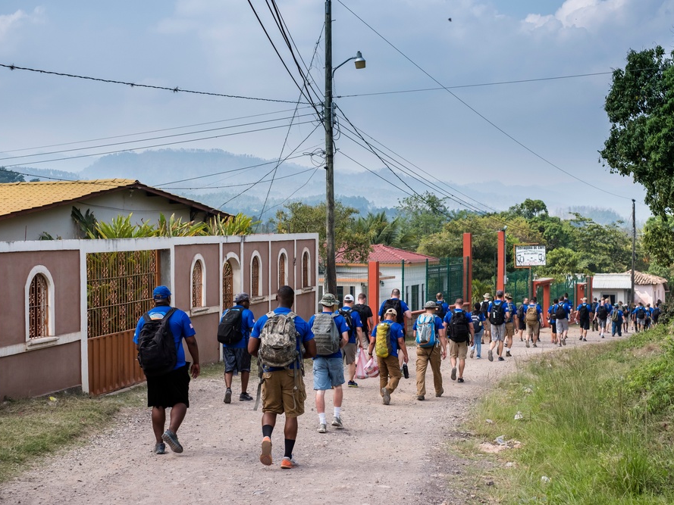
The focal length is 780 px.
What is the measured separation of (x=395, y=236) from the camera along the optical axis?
1936 inches

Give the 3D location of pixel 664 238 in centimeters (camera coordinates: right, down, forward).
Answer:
(1213, -53, 2899)

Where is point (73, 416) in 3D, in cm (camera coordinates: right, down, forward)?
(-325, 203, 966)

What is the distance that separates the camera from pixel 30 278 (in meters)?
10.8

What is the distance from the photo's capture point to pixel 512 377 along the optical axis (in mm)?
14581

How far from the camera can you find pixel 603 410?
9081 mm

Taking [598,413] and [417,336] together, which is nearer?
[598,413]

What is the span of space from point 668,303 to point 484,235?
2081 centimetres

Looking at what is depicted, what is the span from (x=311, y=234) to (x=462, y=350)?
9.17 metres

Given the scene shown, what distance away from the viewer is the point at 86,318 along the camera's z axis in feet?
39.4

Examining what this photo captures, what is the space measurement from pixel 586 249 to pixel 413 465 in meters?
74.3

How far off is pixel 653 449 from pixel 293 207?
3067 centimetres

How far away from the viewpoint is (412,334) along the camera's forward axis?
26087 mm

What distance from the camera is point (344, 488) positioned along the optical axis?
7.08m

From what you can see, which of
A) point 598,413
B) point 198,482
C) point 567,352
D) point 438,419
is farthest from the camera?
point 567,352

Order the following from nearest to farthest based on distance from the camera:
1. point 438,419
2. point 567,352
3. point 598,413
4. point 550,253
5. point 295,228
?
point 598,413 → point 438,419 → point 567,352 → point 295,228 → point 550,253

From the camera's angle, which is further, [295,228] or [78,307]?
[295,228]

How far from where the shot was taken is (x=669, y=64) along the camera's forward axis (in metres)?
19.7

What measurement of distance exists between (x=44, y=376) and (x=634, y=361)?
1025cm

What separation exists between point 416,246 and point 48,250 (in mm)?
48361

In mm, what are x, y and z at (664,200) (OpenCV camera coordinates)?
(7944, -1269, 18996)

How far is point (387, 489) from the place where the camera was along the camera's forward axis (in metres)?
7.15
